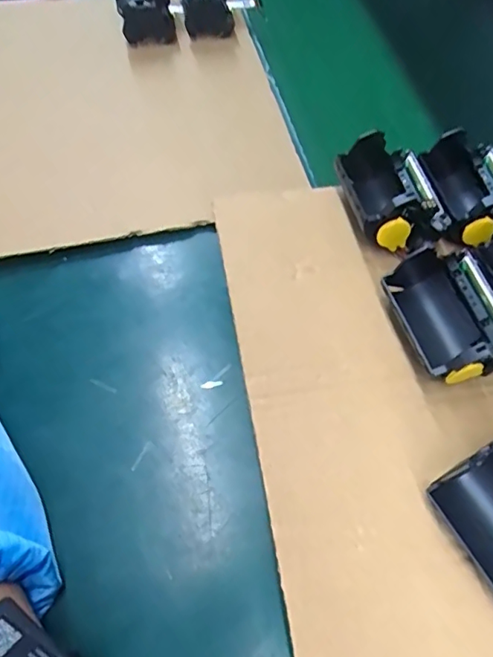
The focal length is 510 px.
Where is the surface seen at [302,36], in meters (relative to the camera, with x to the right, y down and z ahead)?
(0.054, -0.280, 0.478)

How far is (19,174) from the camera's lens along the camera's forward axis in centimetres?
37.9

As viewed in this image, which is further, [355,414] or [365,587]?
[355,414]

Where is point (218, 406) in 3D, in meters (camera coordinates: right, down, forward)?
(-0.017, 0.050, 0.322)

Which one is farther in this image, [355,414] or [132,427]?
[132,427]

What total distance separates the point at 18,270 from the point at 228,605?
0.842 feet

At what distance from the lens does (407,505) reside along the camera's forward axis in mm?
252

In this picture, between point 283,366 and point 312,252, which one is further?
point 312,252

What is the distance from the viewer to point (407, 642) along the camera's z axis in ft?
0.748

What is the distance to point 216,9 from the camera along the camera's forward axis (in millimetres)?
437

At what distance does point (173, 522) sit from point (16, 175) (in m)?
0.279

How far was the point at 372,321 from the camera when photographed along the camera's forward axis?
0.293 m

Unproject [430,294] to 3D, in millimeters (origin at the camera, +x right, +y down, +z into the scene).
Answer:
(108, -20, 296)

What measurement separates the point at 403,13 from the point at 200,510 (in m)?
0.638

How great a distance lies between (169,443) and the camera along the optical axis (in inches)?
12.21

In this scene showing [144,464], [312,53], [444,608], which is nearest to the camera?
[444,608]

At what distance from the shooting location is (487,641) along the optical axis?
0.231 meters

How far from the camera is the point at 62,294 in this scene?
35.0 centimetres

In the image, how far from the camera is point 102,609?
270 millimetres

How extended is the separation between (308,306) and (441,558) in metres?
0.143

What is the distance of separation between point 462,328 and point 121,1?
1.206ft

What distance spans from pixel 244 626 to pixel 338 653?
0.217ft

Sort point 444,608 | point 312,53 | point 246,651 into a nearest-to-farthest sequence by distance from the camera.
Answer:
point 444,608 < point 246,651 < point 312,53
